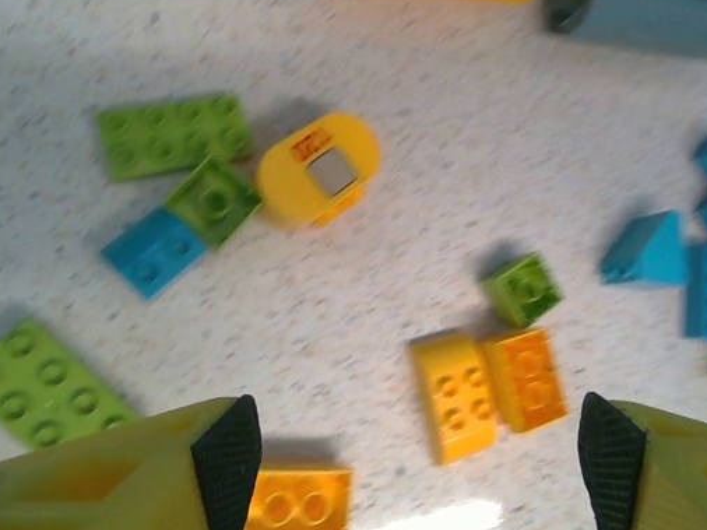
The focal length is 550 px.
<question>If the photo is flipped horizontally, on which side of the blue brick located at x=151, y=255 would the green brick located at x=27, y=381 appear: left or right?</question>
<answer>right</answer>
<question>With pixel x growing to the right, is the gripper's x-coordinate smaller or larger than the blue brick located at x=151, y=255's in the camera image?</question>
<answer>larger</answer>
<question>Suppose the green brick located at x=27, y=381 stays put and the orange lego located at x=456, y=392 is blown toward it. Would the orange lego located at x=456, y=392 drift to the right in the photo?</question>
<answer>no</answer>
